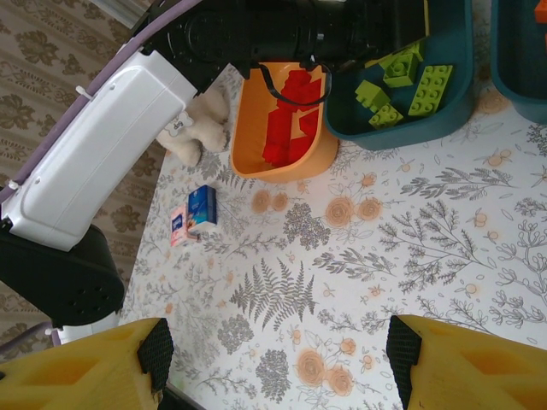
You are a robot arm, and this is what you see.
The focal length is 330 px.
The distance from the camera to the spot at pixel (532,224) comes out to 29.7 cm.
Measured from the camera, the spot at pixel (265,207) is 52.3 cm away.
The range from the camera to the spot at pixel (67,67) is 69.6 cm.
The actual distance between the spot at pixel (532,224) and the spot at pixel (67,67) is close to 83.9 cm.
